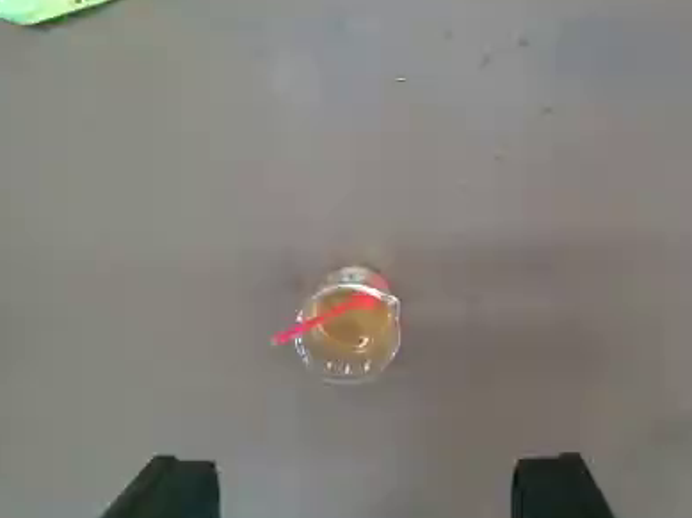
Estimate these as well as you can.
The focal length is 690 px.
range to the spot at pixel (x=616, y=241): 57.4 centimeters
point-to-point distance the spot at pixel (x=445, y=323)–the spot at pixel (x=73, y=223): 33.1 centimeters
the spot at pixel (x=445, y=323) observed depth: 60.1 centimeters
the spot at pixel (x=329, y=497) depth from viewpoint: 64.1 centimeters
the spot at pixel (x=111, y=278) camera range: 61.8 centimeters
